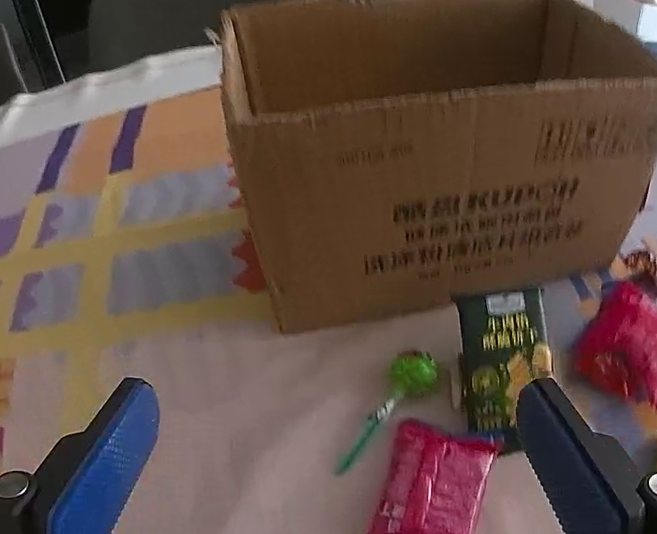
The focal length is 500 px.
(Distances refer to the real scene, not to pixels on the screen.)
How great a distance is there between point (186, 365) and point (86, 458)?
0.701ft

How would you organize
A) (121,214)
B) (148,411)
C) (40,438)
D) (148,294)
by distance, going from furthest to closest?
(121,214) > (148,294) > (40,438) > (148,411)

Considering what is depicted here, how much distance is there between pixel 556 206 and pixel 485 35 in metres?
0.146

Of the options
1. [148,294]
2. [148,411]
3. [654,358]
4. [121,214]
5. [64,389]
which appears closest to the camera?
[148,411]

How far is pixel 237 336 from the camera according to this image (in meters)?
0.299

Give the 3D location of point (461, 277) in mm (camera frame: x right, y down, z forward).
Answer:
(76, 7, 279)

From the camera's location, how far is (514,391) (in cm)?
23.2

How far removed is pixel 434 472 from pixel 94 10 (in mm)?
722

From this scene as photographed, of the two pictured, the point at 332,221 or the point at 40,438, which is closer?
the point at 332,221

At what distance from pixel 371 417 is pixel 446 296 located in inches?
3.40

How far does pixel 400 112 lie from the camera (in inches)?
7.43

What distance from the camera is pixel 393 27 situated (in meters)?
0.299

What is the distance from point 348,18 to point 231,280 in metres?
0.189

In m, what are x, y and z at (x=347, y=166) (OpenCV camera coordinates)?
(0.008, -0.042, 0.205)

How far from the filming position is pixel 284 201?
0.706ft

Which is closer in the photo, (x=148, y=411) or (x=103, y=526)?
(x=103, y=526)

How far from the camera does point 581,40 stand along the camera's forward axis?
0.909ft

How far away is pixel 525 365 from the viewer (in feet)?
0.769

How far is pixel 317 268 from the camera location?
0.252 metres

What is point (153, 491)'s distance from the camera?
234 millimetres

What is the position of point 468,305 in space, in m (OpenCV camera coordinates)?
(0.072, 0.020, 0.250)

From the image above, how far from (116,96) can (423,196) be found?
48.9 cm
